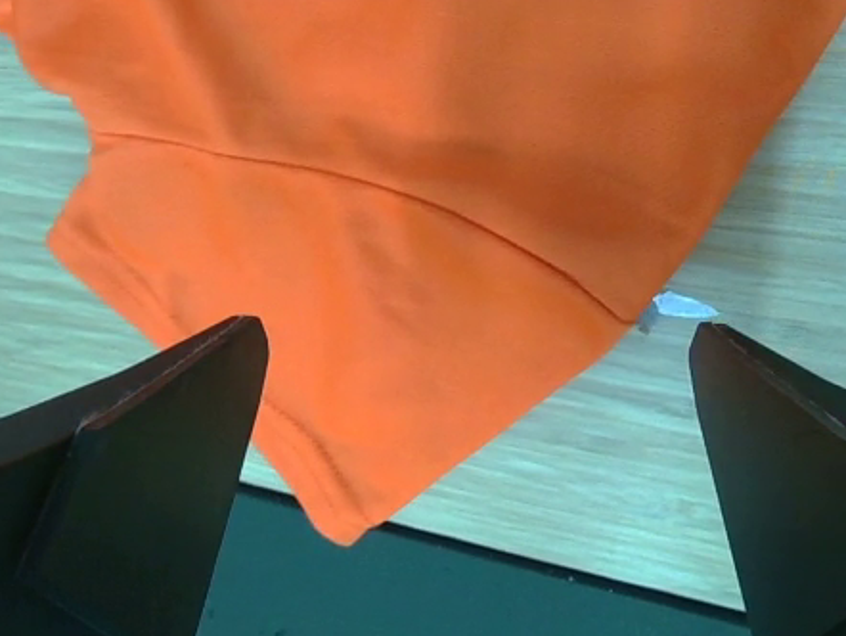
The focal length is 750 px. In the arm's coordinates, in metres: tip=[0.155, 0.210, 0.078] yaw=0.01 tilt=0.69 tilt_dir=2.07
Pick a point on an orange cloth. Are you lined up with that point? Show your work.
Orange cloth: pixel (425, 64)
Spot straight below the gripper: (559, 251)
Offset right in the image ≈ -0.040 m
Offset up in the image ≈ 0.049 m
Image right, in the arm's axes = (cos(yaw), sin(yaw)) = (cos(0.01), sin(0.01)) = (1.000, 0.010)
Image up, in the arm's axes = (-sin(yaw), cos(yaw)) = (-0.010, 1.000)
Move = offset right · image right + offset up · image up = -0.040 · (1.000, 0.010) + 0.049 · (-0.010, 1.000) = (-0.040, 0.049) m
Goal = tip + move = (0.155, 0.210) + (-0.040, 0.049) = (0.115, 0.259) m
Length of the move = √((-0.040)² + 0.049²) = 0.063 m
Lined up (within 0.02 m)? 0.063 ≥ 0.02, so no
